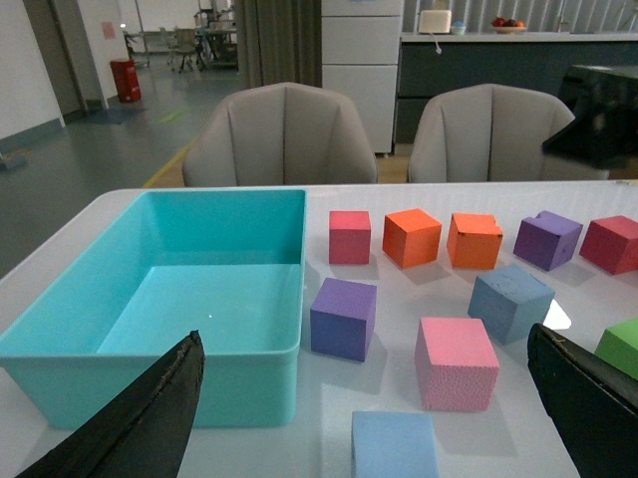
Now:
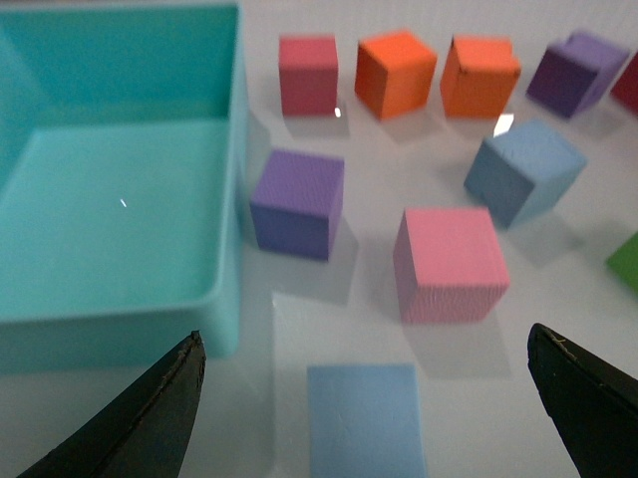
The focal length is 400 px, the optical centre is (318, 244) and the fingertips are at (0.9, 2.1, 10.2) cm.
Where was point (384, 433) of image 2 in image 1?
[409, 456]
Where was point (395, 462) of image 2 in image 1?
[418, 475]
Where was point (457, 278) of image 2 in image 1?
[460, 360]
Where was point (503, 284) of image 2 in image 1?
[495, 366]
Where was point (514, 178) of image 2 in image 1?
[502, 302]
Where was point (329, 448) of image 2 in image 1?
[369, 464]
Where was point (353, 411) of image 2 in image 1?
[386, 441]
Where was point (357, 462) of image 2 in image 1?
[390, 474]
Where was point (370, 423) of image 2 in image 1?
[399, 449]
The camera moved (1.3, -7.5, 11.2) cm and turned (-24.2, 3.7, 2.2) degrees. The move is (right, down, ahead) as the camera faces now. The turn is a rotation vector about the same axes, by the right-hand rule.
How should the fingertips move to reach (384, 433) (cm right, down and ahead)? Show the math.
Same point in image 1: (409, 456)
Lens distortion: small
Without the rotation = (409, 456) rotated by (24.2, -3.7, -2.2) degrees = (377, 266)
Shift in y = 266 - 433 = -167 px
Pixels from centre = 266 - 244 = 22 px
Depth = (focal length * move down - pixels from centre * move ahead) / shift = (400 * (-7.5) - 22 * 11.2) / (-167) = (-3000 - 246.4) / (-167) = -3246.4 / (-167) = 19.4 cm
Right of the camera = (x - centre x) * depth / focal length = (384 - 318) * 19.4 / 400 = 3.2 cm
Down from the camera = (y - centre y) * depth / focal length = (433 - 244) * 19.4 / 400 = 9.2 cm
From the fingertips = (right, down, depth) - fingertips = (3.2, 9.2, 19.4) - (0.9, 2.1, 10.2) = (2.3, 7.1, 9.2) cm
Would closing now pinch that exact spot? no
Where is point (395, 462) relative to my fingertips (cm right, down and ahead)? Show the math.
Same point in image 1: (418, 475)
Lens distortion: small
Without the rotation = (418, 475) rotated by (24.2, -3.7, -2.2) degrees = (384, 280)
Shift in y = 280 - 462 = -182 px
Pixels from centre = 280 - 244 = 36 px
Depth = (focal length * move down - pixels from centre * move ahead) / shift = (400 * (-7.5) - 36 * 11.2) / (-182) = (-3000 - 403.2) / (-182) = -3403.2 / (-182) = 18.7 cm
Right of the camera = (x - centre x) * depth / focal length = (395 - 318) * 18.7 / 400 = 3.6 cm
Down from the camera = (y - centre y) * depth / focal length = (462 - 244) * 18.7 / 400 = 10.2 cm
From the fingertips = (right, down, depth) - fingertips = (3.6, 10.2, 18.7) - (0.9, 2.1, 10.2) = (2.7, 8.1, 8.5) cm
Would closing now pinch that exact spot? no
